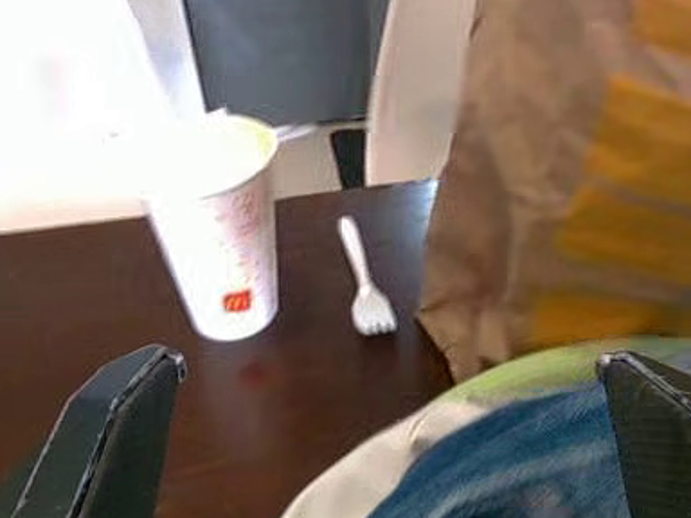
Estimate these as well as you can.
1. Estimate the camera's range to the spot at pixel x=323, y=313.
approx. 20.1 inches
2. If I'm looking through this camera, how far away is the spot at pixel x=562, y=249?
approx. 11.6 inches
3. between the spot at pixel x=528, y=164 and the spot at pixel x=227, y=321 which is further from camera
the spot at pixel x=227, y=321
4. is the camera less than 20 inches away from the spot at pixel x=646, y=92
yes
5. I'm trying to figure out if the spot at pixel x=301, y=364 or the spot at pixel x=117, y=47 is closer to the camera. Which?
the spot at pixel x=301, y=364
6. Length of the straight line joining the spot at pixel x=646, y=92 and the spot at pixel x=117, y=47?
approx. 43.1 inches
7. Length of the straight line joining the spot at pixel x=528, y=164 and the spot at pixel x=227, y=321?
approx. 10.2 inches
